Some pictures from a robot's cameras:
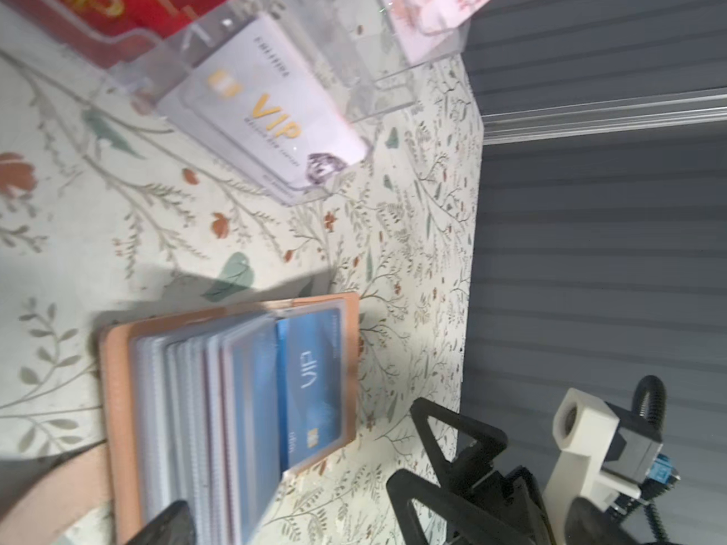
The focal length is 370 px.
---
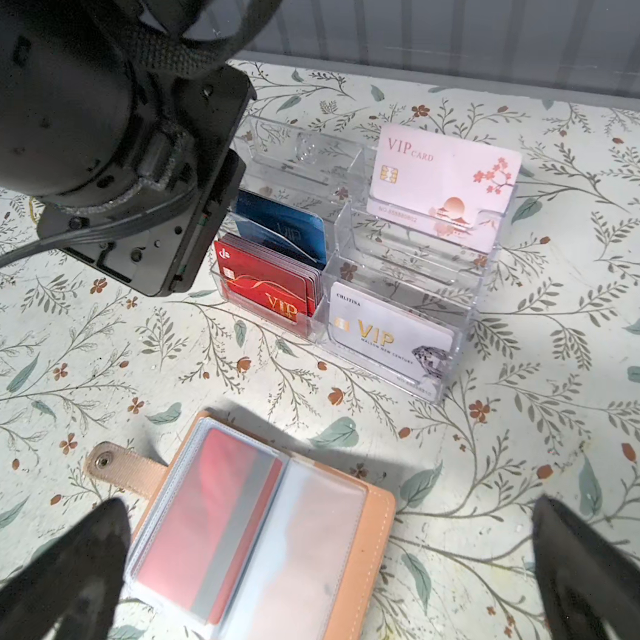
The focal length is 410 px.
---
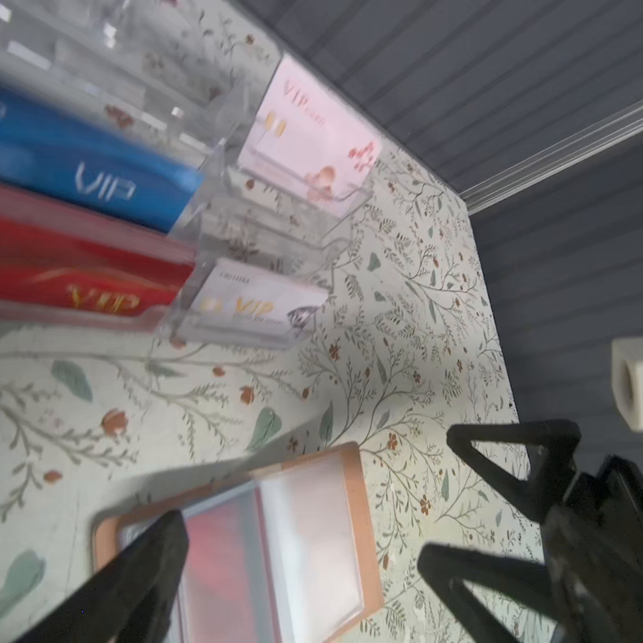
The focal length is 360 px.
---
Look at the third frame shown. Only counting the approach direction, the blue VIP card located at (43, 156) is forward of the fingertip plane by 90 mm.
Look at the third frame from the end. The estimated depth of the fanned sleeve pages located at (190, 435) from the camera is 149 mm.
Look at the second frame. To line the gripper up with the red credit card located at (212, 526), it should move 69 mm to the left and 140 mm down.
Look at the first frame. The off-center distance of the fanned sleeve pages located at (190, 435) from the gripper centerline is 73 mm to the left.
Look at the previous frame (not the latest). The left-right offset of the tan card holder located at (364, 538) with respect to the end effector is 19 mm to the right.
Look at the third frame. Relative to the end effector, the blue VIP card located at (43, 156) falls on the left.
